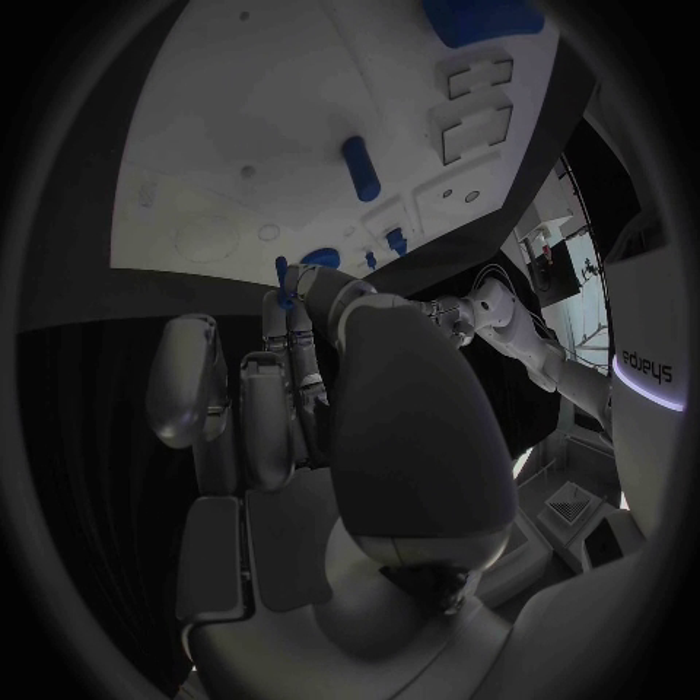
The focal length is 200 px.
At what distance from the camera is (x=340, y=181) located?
134mm

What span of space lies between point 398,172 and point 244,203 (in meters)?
0.138

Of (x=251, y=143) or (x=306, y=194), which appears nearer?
(x=251, y=143)

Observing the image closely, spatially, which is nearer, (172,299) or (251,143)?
(251,143)

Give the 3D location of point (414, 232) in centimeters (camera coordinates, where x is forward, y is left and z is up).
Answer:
(26.8, -10.7, 14.3)

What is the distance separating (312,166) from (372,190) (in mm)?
47

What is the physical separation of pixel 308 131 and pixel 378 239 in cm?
18.6

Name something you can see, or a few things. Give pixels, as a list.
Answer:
- small blue peg (282, 274)

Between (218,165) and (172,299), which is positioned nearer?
(218,165)

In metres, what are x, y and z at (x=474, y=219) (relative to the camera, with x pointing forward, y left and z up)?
(0.275, -0.231, 0.186)

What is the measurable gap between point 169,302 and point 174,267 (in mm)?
73

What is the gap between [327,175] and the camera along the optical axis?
0.125 metres

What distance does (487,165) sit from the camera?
0.146 meters

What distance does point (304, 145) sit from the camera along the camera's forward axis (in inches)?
3.76

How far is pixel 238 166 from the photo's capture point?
0.296 ft

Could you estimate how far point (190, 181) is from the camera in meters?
0.080

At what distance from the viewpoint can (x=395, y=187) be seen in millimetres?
171

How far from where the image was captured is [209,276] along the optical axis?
193mm
